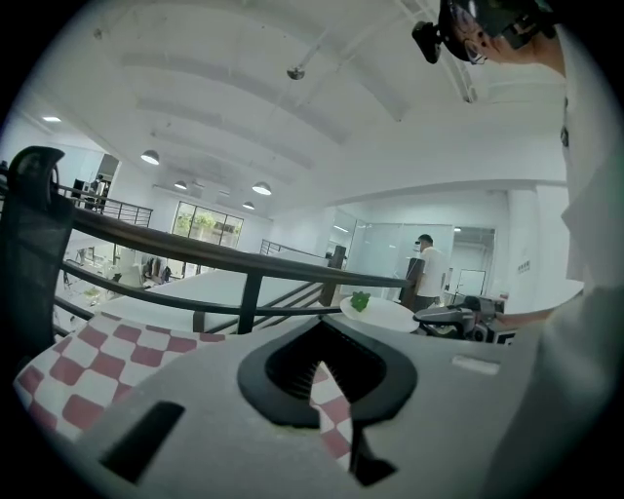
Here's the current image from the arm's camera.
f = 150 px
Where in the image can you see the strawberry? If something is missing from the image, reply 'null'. null
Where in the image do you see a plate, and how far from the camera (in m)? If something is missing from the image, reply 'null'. <385, 315>, 0.26 meters
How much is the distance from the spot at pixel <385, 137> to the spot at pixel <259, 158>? 3.74 meters.
